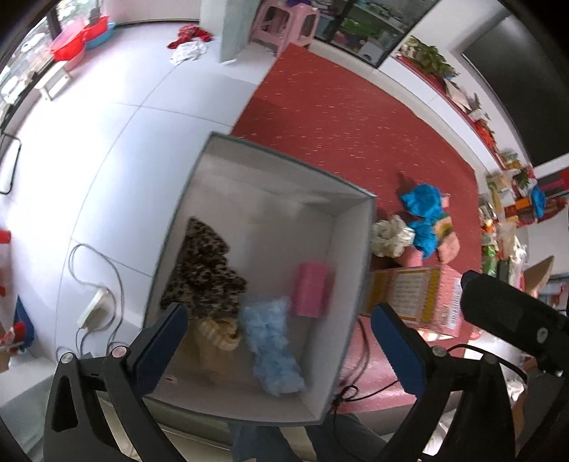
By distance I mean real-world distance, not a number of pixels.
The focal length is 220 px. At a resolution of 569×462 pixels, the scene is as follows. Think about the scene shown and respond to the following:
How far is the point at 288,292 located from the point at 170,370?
0.19 meters

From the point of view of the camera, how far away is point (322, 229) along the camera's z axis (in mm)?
314

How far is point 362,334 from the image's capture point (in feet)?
1.02

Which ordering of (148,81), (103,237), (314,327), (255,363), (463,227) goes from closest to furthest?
(255,363), (314,327), (463,227), (103,237), (148,81)

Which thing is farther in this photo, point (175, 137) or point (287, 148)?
point (175, 137)

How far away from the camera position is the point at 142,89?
0.79 m

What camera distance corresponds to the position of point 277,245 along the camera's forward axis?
11.44 inches

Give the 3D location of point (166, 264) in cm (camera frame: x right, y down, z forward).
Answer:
(-10.7, 2.1, 18.6)

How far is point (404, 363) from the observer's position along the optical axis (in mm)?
69

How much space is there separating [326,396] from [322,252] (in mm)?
192

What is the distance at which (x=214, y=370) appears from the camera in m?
0.21

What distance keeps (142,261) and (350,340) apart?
30.57 inches

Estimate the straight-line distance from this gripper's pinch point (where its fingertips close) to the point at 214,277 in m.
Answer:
0.12

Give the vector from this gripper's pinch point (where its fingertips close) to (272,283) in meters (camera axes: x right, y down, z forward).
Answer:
(-0.008, 0.018, 0.150)

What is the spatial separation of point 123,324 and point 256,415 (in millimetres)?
763

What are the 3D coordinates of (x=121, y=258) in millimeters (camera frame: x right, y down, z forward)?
(-611, 62, 683)

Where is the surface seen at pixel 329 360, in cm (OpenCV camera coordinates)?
(5.6, 13.1, 21.3)

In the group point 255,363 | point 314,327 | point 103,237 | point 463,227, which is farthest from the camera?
point 103,237

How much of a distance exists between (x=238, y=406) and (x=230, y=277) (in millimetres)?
148

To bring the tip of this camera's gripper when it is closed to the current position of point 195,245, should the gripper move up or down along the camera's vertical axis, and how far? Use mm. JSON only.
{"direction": "up", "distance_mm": 31}

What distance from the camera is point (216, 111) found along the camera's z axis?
873 millimetres

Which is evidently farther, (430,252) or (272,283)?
(430,252)

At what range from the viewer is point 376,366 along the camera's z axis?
309 mm

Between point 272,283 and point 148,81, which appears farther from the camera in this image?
point 148,81

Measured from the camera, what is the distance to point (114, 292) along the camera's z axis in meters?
0.66

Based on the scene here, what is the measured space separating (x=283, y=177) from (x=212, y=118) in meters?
0.85

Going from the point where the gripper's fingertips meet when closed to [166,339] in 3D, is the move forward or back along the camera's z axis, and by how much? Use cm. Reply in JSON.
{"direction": "back", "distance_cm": 4.9}
